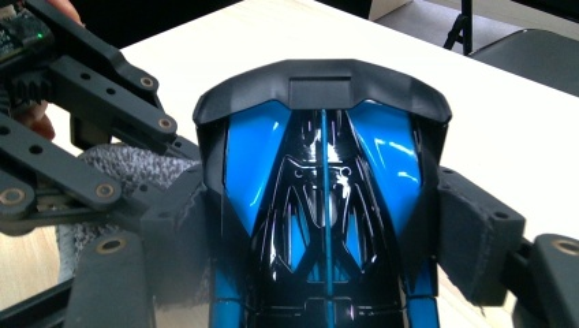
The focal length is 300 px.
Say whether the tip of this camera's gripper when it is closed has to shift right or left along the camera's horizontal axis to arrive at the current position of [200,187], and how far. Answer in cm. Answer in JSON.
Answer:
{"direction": "left", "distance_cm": 3.1}

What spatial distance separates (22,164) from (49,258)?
188 millimetres

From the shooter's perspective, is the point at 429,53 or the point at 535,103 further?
the point at 429,53

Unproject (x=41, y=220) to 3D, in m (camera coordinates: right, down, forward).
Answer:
(-0.074, 0.017, 0.088)

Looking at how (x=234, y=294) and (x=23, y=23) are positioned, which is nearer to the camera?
(x=234, y=294)

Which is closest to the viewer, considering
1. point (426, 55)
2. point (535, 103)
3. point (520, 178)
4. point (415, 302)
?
point (415, 302)

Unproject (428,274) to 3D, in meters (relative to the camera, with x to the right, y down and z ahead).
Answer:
(0.033, 0.026, 0.070)

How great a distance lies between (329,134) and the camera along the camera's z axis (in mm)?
75

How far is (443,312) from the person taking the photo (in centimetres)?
18.0

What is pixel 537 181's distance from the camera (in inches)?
9.21

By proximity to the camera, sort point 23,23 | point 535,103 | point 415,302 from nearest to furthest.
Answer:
point 415,302
point 23,23
point 535,103

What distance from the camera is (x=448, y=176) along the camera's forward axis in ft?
0.264

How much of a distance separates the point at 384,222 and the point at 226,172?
40 mm

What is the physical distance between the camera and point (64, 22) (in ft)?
0.377

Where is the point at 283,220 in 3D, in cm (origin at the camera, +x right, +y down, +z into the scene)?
(-0.1, 1.4, 7.1)

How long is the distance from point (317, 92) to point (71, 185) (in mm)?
79

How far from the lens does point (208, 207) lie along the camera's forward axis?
0.241ft

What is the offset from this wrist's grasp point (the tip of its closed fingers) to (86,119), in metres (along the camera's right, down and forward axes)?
(-0.094, -0.025, 0.011)

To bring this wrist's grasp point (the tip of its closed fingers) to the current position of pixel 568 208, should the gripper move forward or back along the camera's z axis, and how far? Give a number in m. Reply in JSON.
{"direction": "forward", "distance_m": 0.105}

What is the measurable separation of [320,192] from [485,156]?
243 mm

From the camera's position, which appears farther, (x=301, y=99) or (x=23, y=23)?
(x=23, y=23)

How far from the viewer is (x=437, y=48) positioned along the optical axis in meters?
0.370

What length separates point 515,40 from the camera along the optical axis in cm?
79.3

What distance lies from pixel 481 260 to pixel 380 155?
0.102 ft

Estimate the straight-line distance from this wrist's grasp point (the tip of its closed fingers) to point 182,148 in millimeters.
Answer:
55

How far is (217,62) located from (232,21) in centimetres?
12.2

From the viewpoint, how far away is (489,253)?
6.2 centimetres
